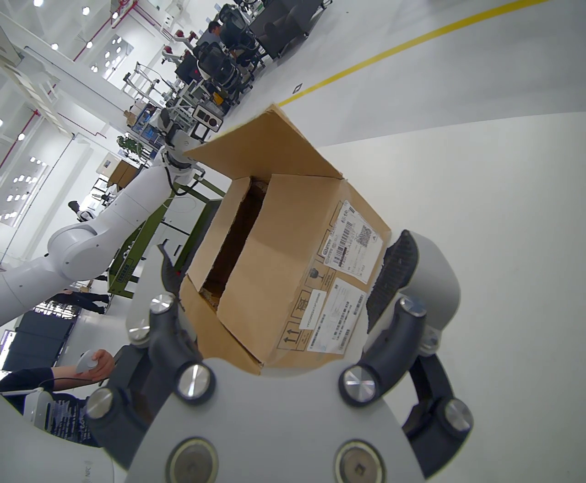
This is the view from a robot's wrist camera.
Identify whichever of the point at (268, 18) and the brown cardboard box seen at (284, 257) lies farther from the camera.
point at (268, 18)

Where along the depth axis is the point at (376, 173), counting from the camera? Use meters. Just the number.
0.424

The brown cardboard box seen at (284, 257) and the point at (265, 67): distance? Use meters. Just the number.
4.677

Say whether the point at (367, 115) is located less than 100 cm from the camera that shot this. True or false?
False.

